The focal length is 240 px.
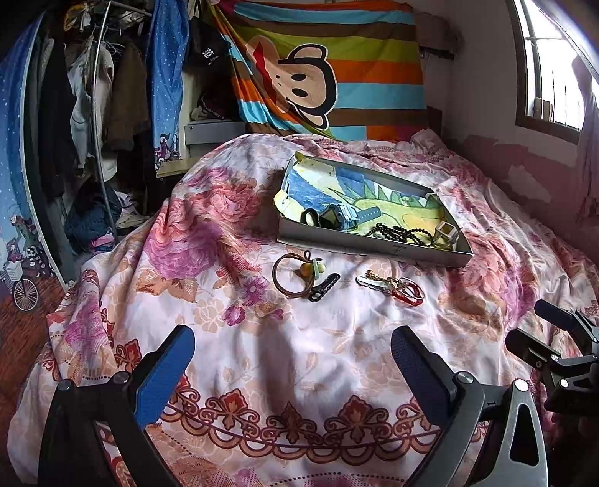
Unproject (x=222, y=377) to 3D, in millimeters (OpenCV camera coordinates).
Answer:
(-62, 107, 159)

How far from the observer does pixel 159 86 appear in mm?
749

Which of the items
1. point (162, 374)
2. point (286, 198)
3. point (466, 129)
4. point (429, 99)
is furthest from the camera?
point (429, 99)

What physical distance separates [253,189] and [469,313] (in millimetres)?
419

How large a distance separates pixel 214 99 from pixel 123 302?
1480 millimetres

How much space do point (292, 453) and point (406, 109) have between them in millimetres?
1962

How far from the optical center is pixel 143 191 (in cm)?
104.1

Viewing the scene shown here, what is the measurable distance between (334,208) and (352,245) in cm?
6.0

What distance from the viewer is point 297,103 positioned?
1.40 metres

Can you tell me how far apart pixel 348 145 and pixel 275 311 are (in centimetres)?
138.3

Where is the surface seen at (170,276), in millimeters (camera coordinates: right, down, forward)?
(-149, 36, 242)

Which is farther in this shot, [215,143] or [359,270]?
[215,143]

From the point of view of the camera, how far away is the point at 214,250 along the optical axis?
11.09 inches

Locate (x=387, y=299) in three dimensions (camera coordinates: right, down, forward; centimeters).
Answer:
(10.9, 6.9, 27.4)

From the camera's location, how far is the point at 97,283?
0.20 metres

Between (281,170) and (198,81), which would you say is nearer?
(281,170)

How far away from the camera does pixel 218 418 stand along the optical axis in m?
0.13

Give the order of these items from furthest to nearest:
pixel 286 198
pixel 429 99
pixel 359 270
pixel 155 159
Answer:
pixel 429 99, pixel 155 159, pixel 286 198, pixel 359 270

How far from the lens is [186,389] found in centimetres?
14.4

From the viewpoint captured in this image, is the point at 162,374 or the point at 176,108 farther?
the point at 176,108

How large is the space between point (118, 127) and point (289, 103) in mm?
1072

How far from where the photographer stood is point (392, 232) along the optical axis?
1.266ft

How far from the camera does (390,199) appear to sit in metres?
0.49
